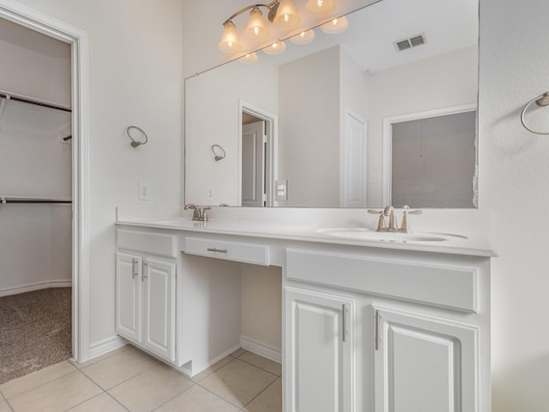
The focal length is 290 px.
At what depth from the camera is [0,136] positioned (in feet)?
9.21

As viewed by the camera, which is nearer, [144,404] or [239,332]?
[144,404]

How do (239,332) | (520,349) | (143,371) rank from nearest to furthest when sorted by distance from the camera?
(520,349), (143,371), (239,332)

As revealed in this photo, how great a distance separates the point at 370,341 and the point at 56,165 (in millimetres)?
3635

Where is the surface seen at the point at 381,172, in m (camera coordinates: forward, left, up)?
(1.50, -0.54, 0.17)

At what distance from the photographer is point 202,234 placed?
147cm

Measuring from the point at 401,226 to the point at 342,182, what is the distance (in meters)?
0.39

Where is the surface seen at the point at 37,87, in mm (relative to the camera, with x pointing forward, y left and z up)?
(3041, 2545, 1271)

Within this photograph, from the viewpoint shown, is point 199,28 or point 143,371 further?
point 199,28

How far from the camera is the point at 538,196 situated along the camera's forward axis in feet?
3.70

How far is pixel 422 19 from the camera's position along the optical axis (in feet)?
4.57

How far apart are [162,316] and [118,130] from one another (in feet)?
4.08

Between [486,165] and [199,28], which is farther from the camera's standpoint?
[199,28]

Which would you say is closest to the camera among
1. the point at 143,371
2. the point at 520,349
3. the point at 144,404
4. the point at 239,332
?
the point at 520,349

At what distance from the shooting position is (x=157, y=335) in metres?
1.64

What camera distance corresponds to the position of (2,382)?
4.96 feet

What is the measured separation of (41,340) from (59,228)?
5.50ft

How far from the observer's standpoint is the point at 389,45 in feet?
4.90

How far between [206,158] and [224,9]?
105cm

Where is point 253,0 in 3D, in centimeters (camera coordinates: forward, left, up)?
(191, 14, 134)

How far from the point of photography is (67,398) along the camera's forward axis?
1425 millimetres

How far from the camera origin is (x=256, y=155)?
198 centimetres

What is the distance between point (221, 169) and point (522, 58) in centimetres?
170
